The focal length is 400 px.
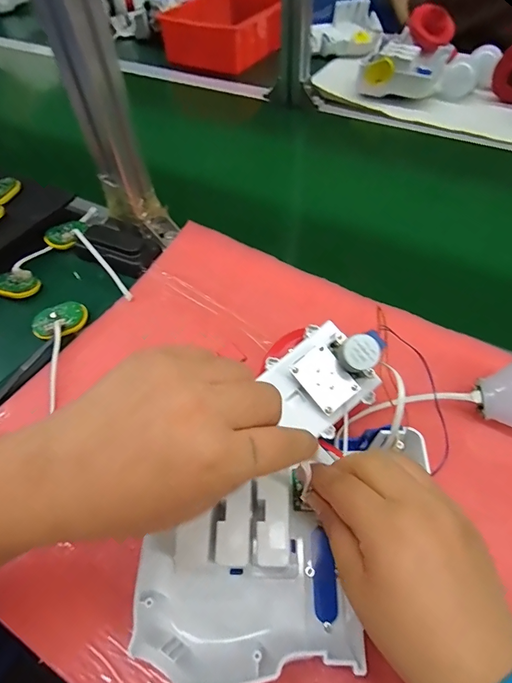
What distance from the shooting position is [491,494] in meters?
0.307

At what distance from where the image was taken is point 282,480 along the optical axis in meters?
0.249

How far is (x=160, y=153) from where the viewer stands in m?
0.812

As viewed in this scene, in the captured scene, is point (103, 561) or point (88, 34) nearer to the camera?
point (103, 561)

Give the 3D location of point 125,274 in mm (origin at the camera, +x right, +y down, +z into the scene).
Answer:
(-155, -80, 476)

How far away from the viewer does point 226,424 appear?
157 mm

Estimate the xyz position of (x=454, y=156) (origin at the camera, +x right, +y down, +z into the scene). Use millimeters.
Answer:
(347, -325, 690)

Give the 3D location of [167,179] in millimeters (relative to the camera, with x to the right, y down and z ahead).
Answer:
(-182, -334, 821)

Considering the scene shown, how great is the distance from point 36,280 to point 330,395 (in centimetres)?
37.7

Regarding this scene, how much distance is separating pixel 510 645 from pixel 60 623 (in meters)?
0.266

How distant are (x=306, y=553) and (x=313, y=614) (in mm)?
34

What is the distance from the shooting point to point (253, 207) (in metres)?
0.862

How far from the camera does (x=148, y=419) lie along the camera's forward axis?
154 millimetres

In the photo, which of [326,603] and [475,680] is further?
[326,603]

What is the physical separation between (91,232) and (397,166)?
1.874ft

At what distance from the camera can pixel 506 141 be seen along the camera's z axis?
634 mm

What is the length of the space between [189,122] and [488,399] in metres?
0.766

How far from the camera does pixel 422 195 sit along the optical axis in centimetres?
75.5

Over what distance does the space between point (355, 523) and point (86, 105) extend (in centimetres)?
42.9

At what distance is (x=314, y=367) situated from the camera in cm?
27.3

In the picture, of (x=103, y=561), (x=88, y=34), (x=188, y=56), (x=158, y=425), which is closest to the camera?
(x=158, y=425)

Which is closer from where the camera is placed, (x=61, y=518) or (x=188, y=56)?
(x=61, y=518)

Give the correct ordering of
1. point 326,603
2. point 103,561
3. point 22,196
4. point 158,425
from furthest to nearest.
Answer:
1. point 22,196
2. point 103,561
3. point 326,603
4. point 158,425
